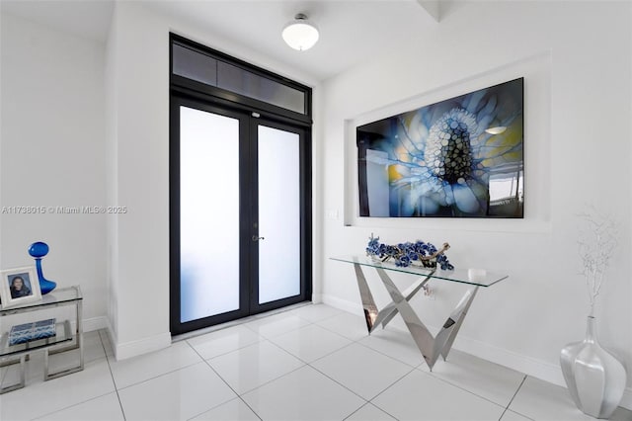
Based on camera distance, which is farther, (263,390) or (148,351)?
(148,351)

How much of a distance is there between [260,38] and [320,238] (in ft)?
8.30

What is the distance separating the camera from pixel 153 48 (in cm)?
260

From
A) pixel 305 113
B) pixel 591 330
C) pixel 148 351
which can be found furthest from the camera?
pixel 305 113

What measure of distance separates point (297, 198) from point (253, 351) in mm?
1996

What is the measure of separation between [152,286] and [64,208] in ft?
4.55

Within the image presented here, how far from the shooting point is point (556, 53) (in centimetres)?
209

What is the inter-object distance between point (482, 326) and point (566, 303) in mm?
647

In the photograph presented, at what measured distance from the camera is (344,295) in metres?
3.69

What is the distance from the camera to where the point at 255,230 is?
346cm

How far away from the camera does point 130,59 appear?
2.49 meters

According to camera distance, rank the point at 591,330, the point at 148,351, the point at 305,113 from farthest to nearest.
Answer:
the point at 305,113 → the point at 148,351 → the point at 591,330

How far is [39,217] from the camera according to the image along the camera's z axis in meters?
2.82

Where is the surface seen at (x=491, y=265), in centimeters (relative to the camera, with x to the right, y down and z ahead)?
(150, 47, 241)

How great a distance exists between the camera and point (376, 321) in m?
2.88

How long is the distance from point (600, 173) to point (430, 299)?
1.66m

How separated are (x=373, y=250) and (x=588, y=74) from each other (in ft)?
6.76

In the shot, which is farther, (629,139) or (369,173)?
(369,173)

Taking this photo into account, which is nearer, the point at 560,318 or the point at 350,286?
the point at 560,318

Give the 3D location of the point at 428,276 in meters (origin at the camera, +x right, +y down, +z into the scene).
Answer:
(0.88, 0.52, 2.21)

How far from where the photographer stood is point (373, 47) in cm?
316

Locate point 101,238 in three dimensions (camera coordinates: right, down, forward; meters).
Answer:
(-2.40, 0.31, 3.15)

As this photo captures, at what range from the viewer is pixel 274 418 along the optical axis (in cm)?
174
